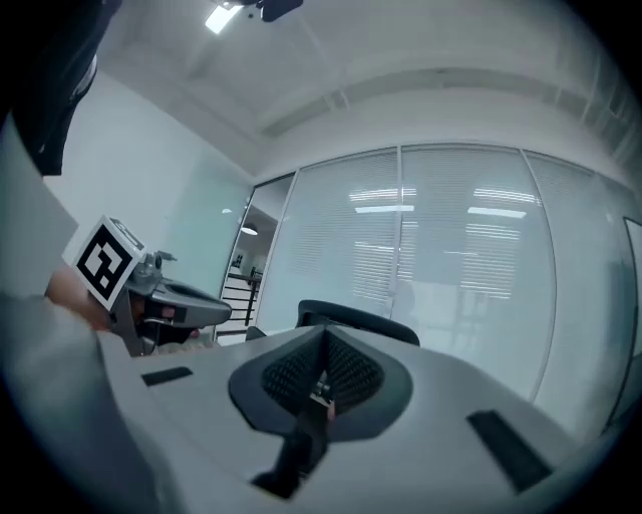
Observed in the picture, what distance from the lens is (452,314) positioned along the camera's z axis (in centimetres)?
62.1

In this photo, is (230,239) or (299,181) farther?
(230,239)

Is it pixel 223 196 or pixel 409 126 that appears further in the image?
pixel 223 196

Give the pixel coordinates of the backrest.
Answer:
(356,319)

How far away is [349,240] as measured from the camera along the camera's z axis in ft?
3.497

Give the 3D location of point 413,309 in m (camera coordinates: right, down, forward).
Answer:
(0.509, 0.309, 0.738)

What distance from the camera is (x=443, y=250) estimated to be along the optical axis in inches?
28.77

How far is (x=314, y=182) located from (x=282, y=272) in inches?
36.80

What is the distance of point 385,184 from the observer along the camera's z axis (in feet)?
3.400

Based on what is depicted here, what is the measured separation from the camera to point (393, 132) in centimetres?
111.3

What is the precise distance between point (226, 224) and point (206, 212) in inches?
11.97

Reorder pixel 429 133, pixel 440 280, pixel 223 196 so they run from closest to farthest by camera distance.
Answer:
pixel 440 280
pixel 429 133
pixel 223 196

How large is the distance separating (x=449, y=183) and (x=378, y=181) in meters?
0.519

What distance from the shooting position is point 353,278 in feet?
3.198

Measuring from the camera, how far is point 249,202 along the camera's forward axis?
205.8 cm

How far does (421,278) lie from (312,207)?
104.0 cm

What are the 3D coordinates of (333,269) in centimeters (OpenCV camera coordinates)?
(8.1, 11.0, 106.5)

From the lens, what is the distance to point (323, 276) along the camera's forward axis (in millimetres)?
1087
